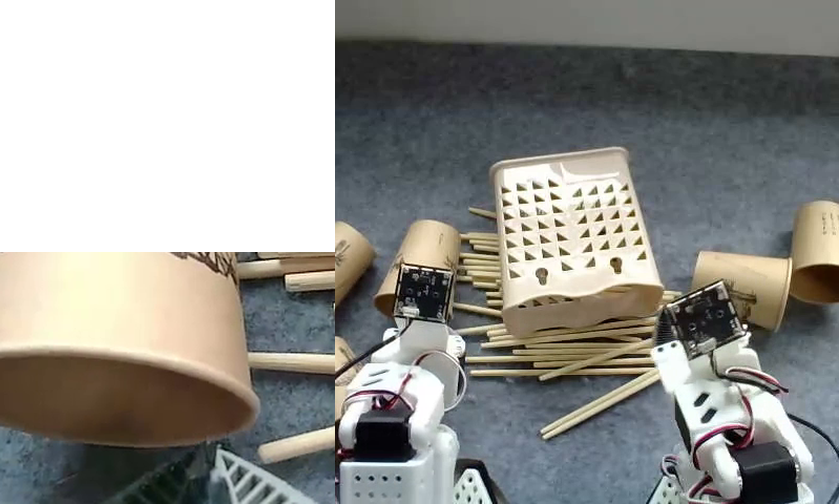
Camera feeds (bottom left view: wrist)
Query: Depth-wise, which is further back, the spot at 51,388 or the paper cup at 103,256?
Result: The spot at 51,388.
Query: Which has more distance from the camera: the spot at 53,422 or the spot at 50,310?
Result: The spot at 53,422.
Query: What distance is the spot at 163,272 from the camera at?
Result: 0.123m.
Query: What is the direct line distance between the paper cup at 103,256 and the spot at 50,310?
Result: 0.016m.
Query: The spot at 53,422 from the spot at 157,438, distance?
Result: 0.029m.
Query: Estimate the distance between the camera and the spot at 157,438.
Result: 0.165m.
